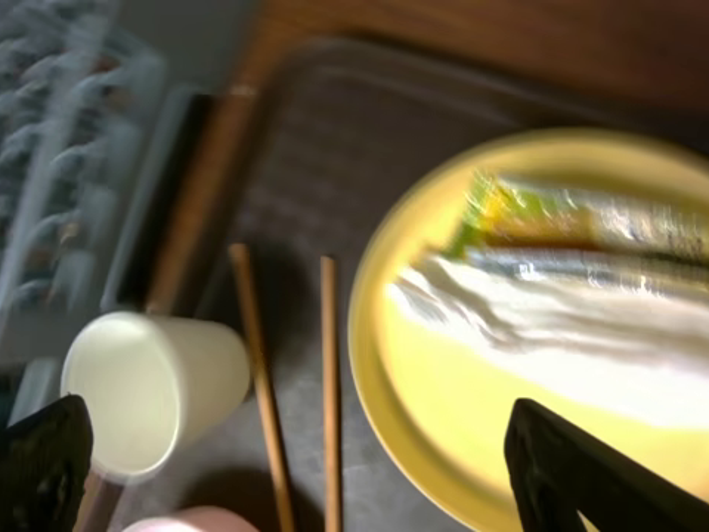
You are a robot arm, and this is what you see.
If this photo were flipped vertically, which side would the wooden chopstick near [240, 253] be on, left or right? Left
Pushed sideways the long way to the frame's border, which border does the wooden chopstick near [240, 253] hit, right or left? Right
